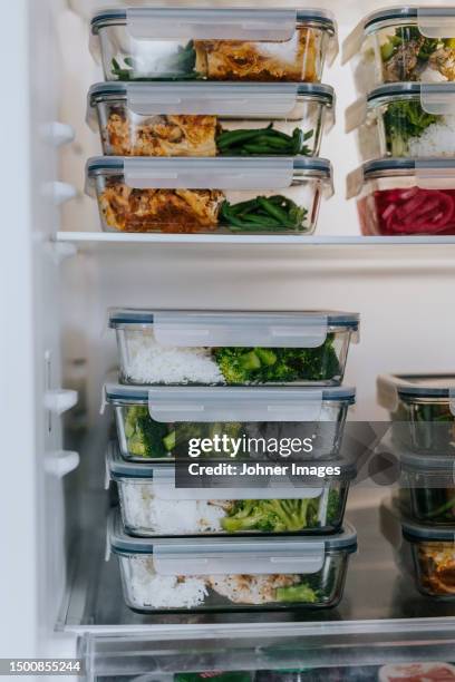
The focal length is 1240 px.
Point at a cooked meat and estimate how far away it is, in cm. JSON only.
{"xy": [160, 208], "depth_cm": 105.4}
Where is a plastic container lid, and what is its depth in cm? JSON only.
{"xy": [229, 401], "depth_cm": 104.2}
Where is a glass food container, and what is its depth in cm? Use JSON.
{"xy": [232, 347], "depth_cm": 104.8}
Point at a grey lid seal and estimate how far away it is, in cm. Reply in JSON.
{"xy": [228, 543], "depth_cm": 103.5}
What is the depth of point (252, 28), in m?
1.033
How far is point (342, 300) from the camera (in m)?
1.295
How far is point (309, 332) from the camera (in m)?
1.047
